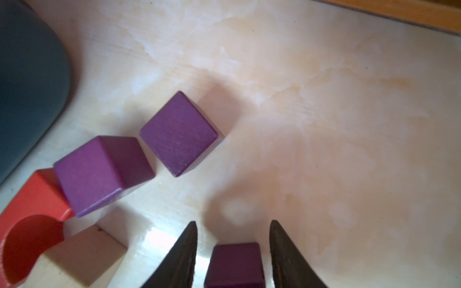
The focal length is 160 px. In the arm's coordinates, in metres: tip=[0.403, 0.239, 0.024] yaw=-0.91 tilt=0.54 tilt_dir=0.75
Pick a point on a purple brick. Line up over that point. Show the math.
Purple brick: pixel (180, 134)
Spot straight below the gripper: (233, 224)
Gap right in the image: about -0.026 m
Gap up in the image: about 0.052 m
Image right, in the arm's axes = (cos(yaw), sin(yaw)) = (cos(-0.91), sin(-0.91)) = (0.614, -0.790)
Image up, in the arm's axes = (-sin(yaw), cos(yaw)) = (0.790, 0.614)
Move = gap right * image right + gap up * image up = -0.026 * (0.614, -0.790) + 0.052 * (0.790, 0.614) = (0.025, 0.052) m
Target = tip + move = (0.403, 0.239) + (0.025, 0.052) = (0.428, 0.291) m
Distance to move = sqrt(0.025^2 + 0.052^2) = 0.058 m
Lined up already (within 0.02 m)? 0.058 >= 0.02, so no
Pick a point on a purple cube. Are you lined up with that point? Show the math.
Purple cube: pixel (106, 168)
Spot straight below the gripper: (233, 224)
Gap right in the image: about -0.061 m
Gap up in the image: about 0.035 m
Image right, in the arm's axes = (cos(yaw), sin(yaw)) = (cos(-0.91), sin(-0.91)) = (0.614, -0.790)
Image up, in the arm's axes = (-sin(yaw), cos(yaw)) = (0.790, 0.614)
Move = gap right * image right + gap up * image up = -0.061 * (0.614, -0.790) + 0.035 * (0.790, 0.614) = (-0.010, 0.070) m
Target = tip + move = (0.403, 0.239) + (-0.010, 0.070) = (0.393, 0.309) m
Distance to move = sqrt((-0.010)^2 + 0.070^2) = 0.071 m
Lined up (within 0.02 m)? 0.071 >= 0.02, so no
